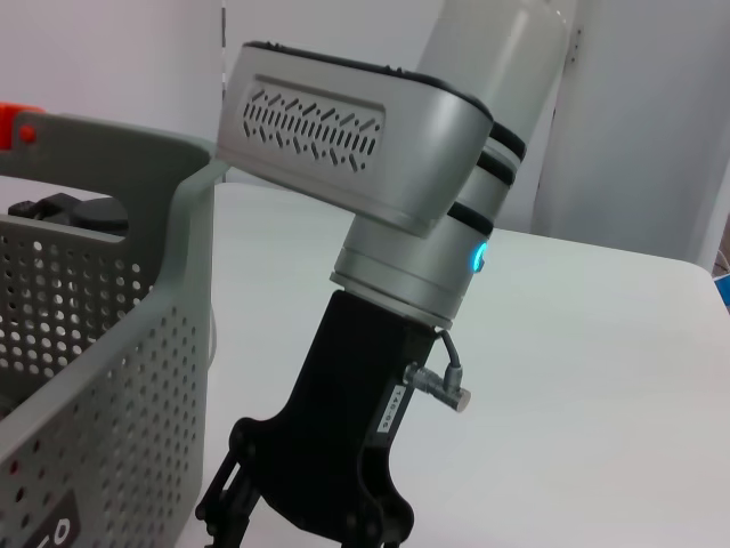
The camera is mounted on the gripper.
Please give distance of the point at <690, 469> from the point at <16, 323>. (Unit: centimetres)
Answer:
Just about 43.0 cm.
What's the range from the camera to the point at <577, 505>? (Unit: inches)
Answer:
Estimated at 16.4 in.
